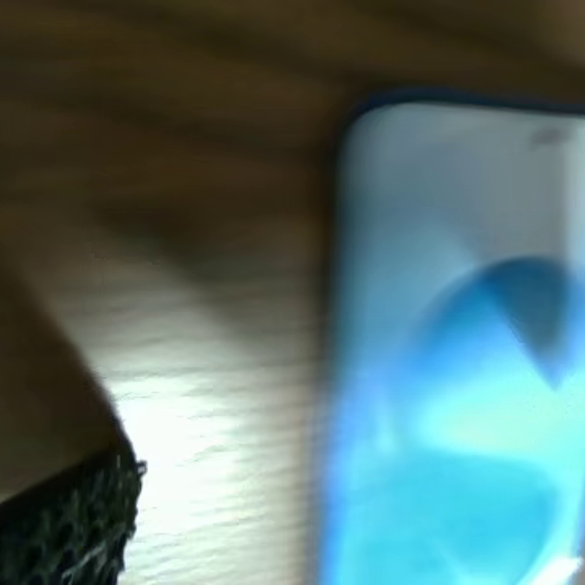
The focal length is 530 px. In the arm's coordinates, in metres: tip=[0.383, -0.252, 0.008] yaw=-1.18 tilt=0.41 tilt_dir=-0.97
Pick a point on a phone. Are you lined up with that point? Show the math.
Phone: at (515, 205)
Where the gripper would land: (343, 440)
Error right in the picture ≈ 0.036 m
Error up in the picture ≈ 0.045 m
Picture right, in the arm's axes = (cos(yaw), sin(yaw)) = (cos(-1.18), sin(-1.18)) = (0.381, -0.925)
Picture up, in the arm's axes = (-sin(yaw), cos(yaw)) = (0.925, 0.381)
Move = error right × picture right + error up × picture up = 0.036 × (0.381, -0.925) + 0.045 × (0.925, 0.381) = (0.055, -0.016) m
Target = tip + move = (0.383, -0.252) + (0.055, -0.016) = (0.438, -0.268) m
Distance to move = √(0.055² + (-0.016)²) = 0.057 m
Lined up (within 0.02 m)? 0.057 ≥ 0.02, so no
